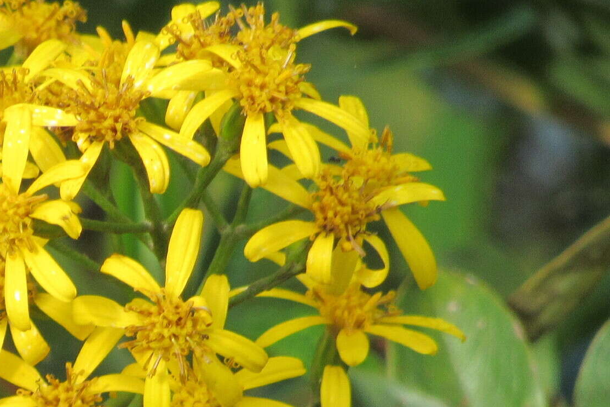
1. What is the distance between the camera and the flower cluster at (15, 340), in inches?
7.0 in
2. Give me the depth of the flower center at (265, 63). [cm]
18.2 cm
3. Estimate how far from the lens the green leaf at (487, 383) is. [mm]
228 mm
